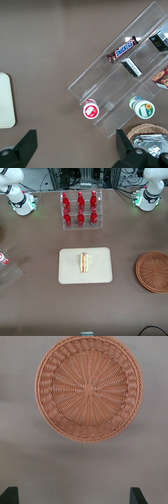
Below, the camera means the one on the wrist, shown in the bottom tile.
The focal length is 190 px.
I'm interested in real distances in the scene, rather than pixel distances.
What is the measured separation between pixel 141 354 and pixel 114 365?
83 mm

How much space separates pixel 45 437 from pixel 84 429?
0.432 feet

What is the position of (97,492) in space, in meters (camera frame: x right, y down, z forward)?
(0.046, 0.247, 0.637)

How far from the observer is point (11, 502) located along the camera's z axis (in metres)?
0.133

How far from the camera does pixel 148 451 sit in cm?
59.6

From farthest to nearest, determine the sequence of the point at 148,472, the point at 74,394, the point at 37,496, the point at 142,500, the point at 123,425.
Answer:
the point at 37,496
the point at 148,472
the point at 74,394
the point at 123,425
the point at 142,500

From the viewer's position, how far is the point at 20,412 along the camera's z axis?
23.56 inches

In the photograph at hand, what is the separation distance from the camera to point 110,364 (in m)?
0.541

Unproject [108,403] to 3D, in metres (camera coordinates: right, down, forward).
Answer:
(0.073, -0.048, 0.564)

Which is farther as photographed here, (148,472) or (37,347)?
(148,472)

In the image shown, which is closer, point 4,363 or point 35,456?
point 4,363

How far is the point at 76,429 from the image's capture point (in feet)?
1.863

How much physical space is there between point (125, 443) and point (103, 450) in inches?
2.91

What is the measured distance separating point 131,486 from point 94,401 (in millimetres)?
312

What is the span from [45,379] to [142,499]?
1.559 feet

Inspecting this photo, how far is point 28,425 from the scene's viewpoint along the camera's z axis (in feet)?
1.985

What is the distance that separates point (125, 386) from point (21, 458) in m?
0.405

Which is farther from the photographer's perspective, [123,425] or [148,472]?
[148,472]

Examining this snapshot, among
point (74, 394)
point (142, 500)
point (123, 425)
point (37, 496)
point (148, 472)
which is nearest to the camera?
point (142, 500)

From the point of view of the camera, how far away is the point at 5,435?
0.617 metres

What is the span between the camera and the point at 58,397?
0.572 meters

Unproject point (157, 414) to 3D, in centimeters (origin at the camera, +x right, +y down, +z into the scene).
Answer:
(22.5, -1.5, 57.1)

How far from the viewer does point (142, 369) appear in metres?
0.547
